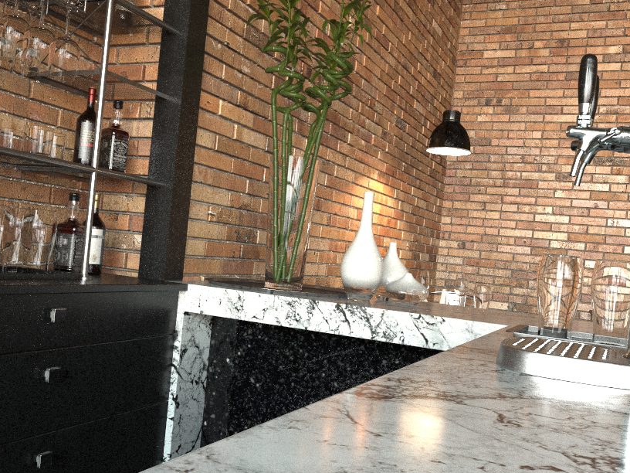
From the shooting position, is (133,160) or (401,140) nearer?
(133,160)

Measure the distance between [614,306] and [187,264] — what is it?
1576mm

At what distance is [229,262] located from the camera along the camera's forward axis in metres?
2.95

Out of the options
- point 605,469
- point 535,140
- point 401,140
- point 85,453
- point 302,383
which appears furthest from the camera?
point 535,140

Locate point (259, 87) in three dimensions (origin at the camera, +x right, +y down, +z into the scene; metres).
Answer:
(-0.25, -0.67, 3.07)

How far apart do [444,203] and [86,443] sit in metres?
4.75

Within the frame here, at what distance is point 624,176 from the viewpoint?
5751 mm

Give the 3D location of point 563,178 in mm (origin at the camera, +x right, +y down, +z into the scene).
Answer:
(2119, -491, 5942)

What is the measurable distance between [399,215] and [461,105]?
172cm

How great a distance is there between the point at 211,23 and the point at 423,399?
219 cm

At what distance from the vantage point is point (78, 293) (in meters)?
2.01

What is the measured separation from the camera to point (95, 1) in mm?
2262

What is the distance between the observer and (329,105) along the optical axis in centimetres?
257

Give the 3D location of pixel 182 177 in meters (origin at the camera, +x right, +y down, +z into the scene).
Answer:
(-0.50, -0.22, 2.57)

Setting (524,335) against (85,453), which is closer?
(524,335)

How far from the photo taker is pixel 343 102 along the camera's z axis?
13.1 feet

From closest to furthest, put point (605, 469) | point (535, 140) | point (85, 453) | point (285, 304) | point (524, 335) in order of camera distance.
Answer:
point (605, 469)
point (524, 335)
point (85, 453)
point (285, 304)
point (535, 140)

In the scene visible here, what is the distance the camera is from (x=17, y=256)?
2125 millimetres

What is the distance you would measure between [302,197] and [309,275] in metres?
1.16

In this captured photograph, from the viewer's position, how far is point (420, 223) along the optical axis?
5.69 metres

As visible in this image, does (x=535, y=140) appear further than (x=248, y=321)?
Yes

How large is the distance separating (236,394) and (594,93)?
1776mm

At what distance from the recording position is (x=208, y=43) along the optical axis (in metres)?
2.68
